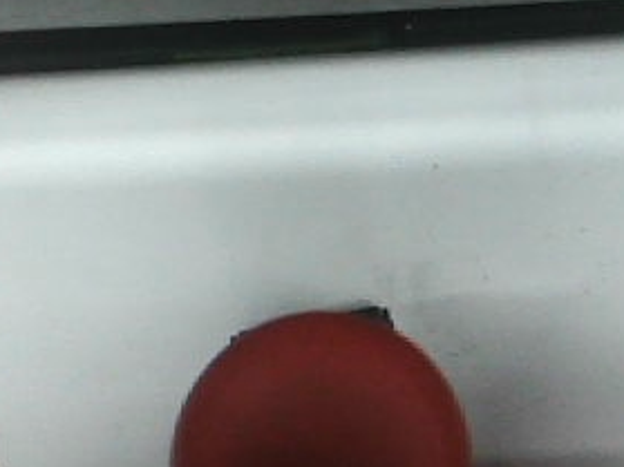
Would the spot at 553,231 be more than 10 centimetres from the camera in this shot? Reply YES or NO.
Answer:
YES
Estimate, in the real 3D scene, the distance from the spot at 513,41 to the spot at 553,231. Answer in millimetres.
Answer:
40 millimetres
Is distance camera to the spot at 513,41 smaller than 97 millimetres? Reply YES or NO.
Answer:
NO
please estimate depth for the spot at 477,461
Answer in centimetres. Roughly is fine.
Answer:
21 centimetres
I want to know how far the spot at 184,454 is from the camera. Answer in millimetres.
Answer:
168 millimetres
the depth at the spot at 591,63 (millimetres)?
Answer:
220 millimetres
